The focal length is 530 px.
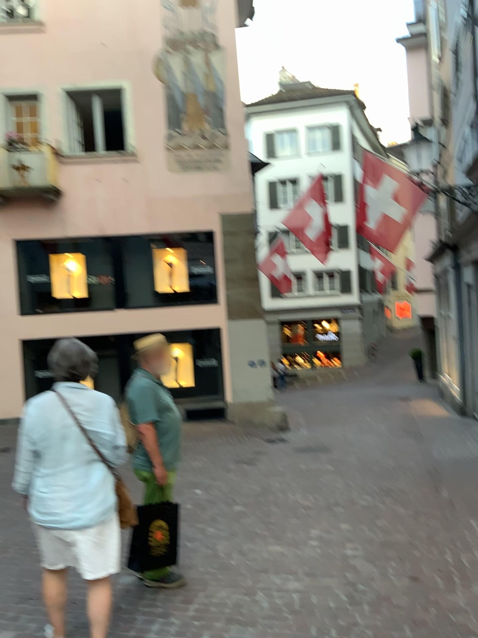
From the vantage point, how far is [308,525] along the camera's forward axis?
4.92 m

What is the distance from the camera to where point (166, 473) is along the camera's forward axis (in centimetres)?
370

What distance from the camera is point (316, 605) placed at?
11.1 ft

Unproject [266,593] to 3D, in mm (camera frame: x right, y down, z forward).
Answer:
(192, 1893, 3580)

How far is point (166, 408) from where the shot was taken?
12.3 feet

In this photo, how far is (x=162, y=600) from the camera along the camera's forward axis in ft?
11.4

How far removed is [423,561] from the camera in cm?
411

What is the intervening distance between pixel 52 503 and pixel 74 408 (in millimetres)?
463

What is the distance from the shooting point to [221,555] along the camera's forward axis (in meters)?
4.28

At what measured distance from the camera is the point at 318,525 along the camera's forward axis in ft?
16.1

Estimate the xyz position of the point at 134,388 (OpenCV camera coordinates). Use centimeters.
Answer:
(-73, 54, 375)

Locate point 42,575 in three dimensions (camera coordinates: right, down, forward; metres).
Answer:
(-1.03, 1.39, 2.81)

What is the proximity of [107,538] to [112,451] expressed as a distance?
16.9 inches

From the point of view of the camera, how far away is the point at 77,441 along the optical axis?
2.59 metres
